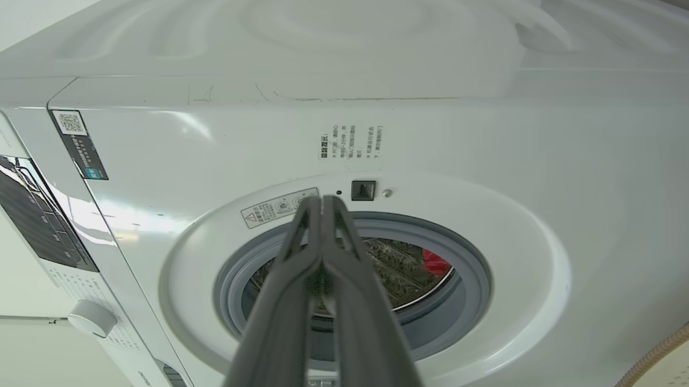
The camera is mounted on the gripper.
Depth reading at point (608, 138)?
292 millimetres
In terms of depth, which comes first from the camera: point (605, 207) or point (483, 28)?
Point (605, 207)
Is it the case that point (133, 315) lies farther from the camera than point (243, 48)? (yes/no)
Yes
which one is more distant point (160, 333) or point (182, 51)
Point (160, 333)
